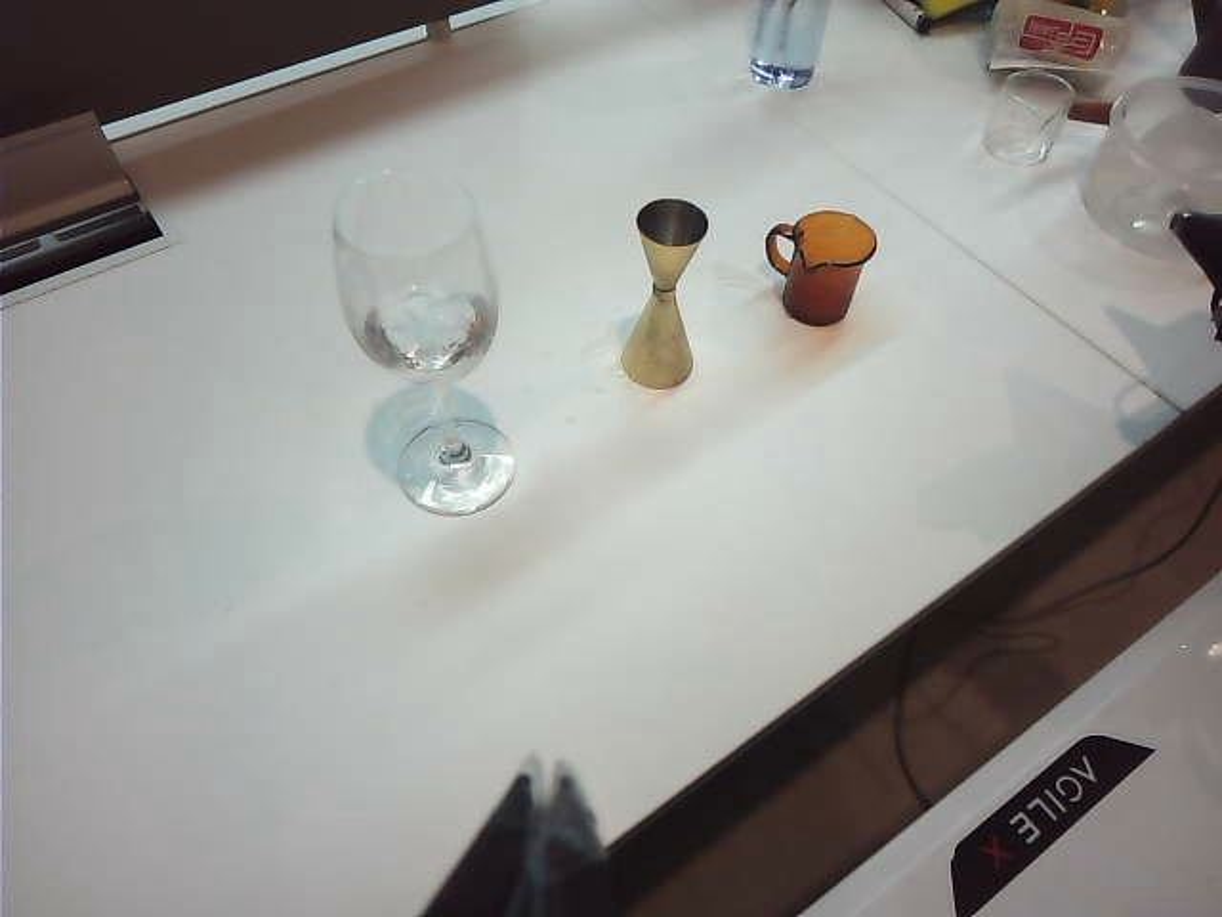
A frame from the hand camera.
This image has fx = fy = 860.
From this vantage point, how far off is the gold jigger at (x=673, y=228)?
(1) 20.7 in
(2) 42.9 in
(1)
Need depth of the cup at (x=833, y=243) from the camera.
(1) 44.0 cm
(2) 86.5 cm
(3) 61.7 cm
(3)
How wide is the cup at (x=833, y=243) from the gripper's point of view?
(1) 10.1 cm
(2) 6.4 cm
(2)
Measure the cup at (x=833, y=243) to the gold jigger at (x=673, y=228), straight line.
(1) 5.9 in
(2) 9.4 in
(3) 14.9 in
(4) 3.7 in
(1)
